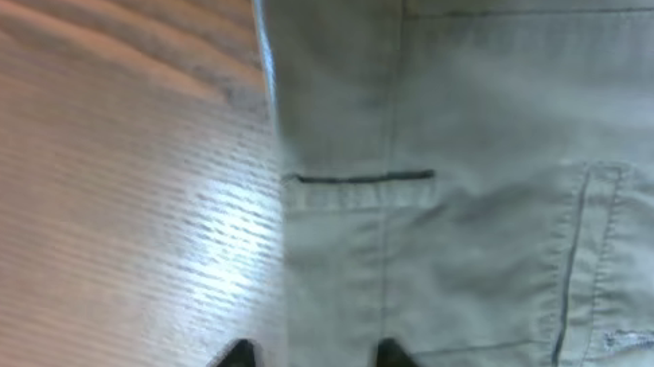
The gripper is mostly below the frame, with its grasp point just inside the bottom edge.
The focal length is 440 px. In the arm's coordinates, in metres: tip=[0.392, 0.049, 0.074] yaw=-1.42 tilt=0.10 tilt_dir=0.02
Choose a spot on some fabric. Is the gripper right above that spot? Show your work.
Fabric: at (509, 97)
Going straight down, the gripper lands at: (312, 220)
Gap right in the image ≈ 0.069 m
Gap up in the image ≈ 0.048 m
Image right, in the arm's axes = (cos(yaw), sin(yaw)) = (cos(-1.42), sin(-1.42)) = (0.150, -0.989)
Image up, in the arm's axes = (-sin(yaw), cos(yaw)) = (0.989, 0.150)
Move = gap right * image right + gap up * image up = 0.069 * (0.150, -0.989) + 0.048 * (0.989, 0.150) = (0.058, -0.061) m
New position = tip + move = (0.392, 0.049) + (0.058, -0.061) = (0.450, -0.012) m
Distance to move = sqrt(0.058^2 + (-0.061)^2) = 0.084 m
Lined up (within 0.02 m)? 0.084 >= 0.02, so no
